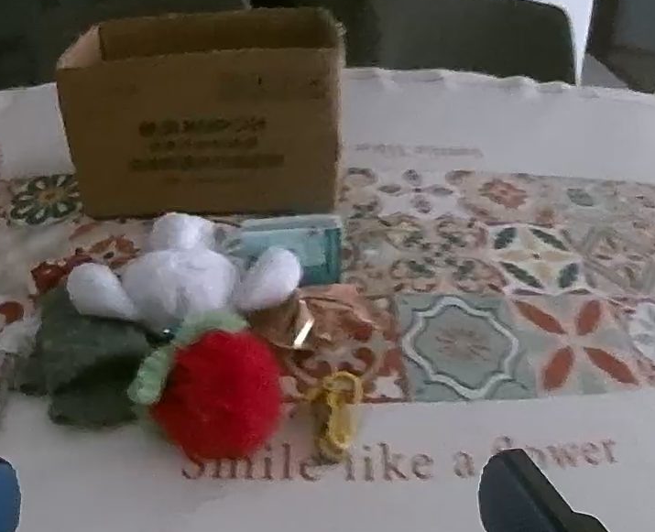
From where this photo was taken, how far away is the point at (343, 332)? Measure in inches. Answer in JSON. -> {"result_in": 14.6}
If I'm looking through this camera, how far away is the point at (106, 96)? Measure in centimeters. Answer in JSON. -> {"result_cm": 41.2}
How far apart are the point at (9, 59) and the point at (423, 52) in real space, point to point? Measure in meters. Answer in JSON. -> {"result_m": 1.496}
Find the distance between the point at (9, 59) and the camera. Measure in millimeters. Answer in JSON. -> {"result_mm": 1615}
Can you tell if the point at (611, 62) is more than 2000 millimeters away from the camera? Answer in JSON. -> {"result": true}
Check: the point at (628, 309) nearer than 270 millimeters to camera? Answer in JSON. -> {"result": false}
